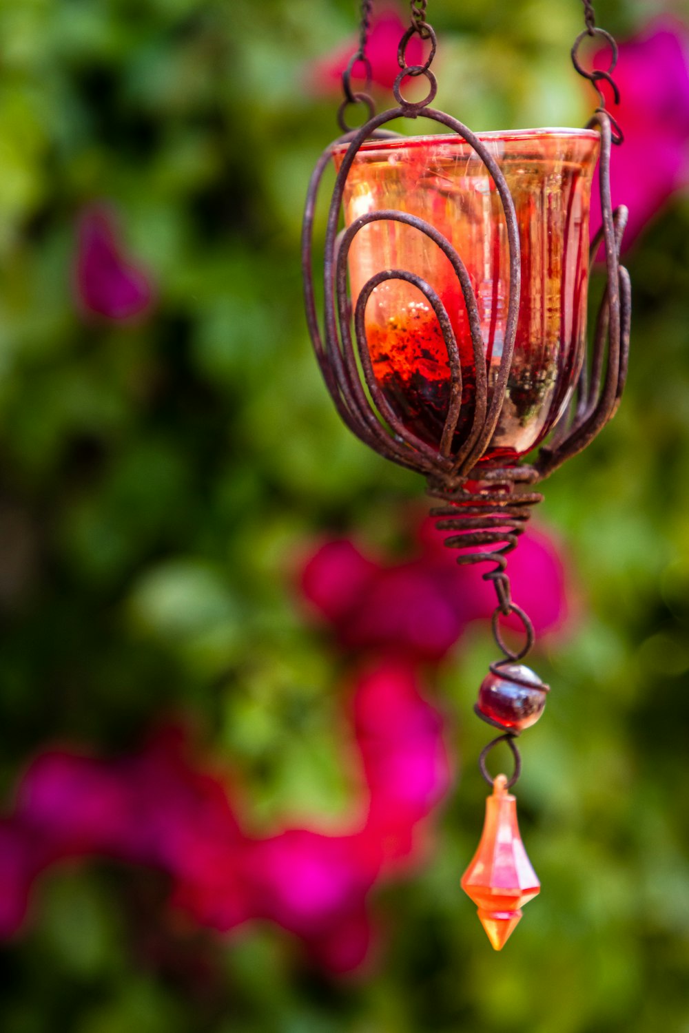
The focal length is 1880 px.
### What distance separates the orange faceted crystal pendant located at (501,868) from the camera? (Unit: centimetres)
Its depth is about 48.4 centimeters.

### gripper aperture needed for the glass cup located at (486,259)? (Unit: centimetres)
That'd be about 6.1 centimeters.

### Let me know the length of the candle holder rim located at (481,136). (Unit: centimetres)
That's around 6.6 centimeters.

### What is the distance between the round dark bead located at (511,697) and the glass cup located at (486,259), measured point to point? (Unit: centimetres)
Roughly 11.2 centimeters in a straight line.

### Okay, and how long is the orange faceted crystal pendant located at (501,868)? (Unit: centimetres)
Approximately 4.5 centimeters.

### Work out how far the round dark bead located at (511,697) is from the camera's viewpoint. (Unit: centimetres)
Looks like 48.6 centimeters.

### Estimate the camera's range to the candle holder rim located at (481,136). (Unit: centimetres)
Maybe 46.0 centimeters.

